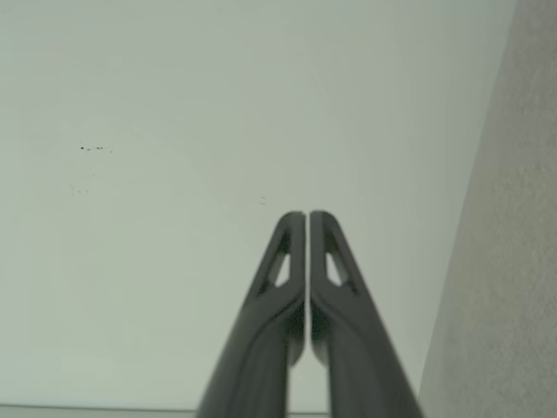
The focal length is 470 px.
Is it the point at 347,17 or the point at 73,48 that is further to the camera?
the point at 73,48

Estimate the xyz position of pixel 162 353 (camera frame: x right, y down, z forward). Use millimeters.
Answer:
(-248, 308, 1016)

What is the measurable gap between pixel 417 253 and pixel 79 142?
0.565 meters

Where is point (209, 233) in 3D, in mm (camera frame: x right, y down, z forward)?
(-115, 40, 793)

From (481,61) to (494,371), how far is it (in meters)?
0.390

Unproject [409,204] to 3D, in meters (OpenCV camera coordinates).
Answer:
(0.204, -0.009, 0.716)

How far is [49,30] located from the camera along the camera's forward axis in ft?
1.983

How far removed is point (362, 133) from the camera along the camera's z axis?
0.649 meters

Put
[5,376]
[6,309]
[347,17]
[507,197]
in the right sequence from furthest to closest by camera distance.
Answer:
[5,376] > [6,309] > [347,17] > [507,197]

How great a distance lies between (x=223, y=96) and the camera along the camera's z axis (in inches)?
25.05

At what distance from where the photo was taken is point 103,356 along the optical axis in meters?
1.042

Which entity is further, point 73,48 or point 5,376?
point 5,376

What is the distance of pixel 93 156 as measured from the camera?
0.718 meters

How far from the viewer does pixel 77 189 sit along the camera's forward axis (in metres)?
0.761

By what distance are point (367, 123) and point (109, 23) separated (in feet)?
1.176

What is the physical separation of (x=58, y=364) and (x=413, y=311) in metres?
0.797

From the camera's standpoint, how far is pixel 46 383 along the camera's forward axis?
1.134 meters

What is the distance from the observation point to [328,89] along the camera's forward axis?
613mm

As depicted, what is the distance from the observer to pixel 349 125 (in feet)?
2.111

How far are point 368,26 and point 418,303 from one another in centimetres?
51.0

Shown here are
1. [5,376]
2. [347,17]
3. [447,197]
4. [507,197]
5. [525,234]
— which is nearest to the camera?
[525,234]

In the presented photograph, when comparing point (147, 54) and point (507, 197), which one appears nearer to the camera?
point (507, 197)

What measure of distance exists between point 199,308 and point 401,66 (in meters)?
0.589
